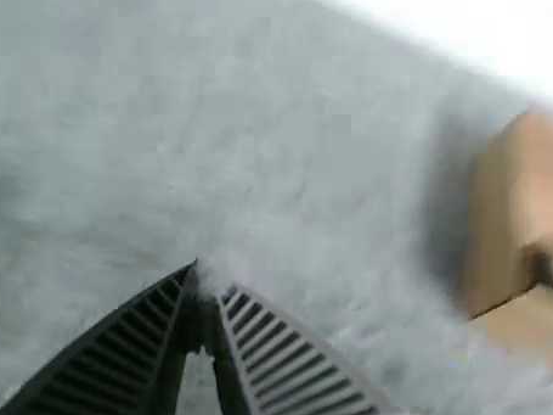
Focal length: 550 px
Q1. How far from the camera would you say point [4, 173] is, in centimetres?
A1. approx. 27 cm

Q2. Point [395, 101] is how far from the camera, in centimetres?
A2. approx. 42 cm

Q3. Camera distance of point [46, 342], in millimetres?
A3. approx. 240 mm

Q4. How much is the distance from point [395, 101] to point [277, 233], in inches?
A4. approx. 6 in

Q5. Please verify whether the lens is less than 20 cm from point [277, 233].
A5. nope

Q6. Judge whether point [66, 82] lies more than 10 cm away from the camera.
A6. yep

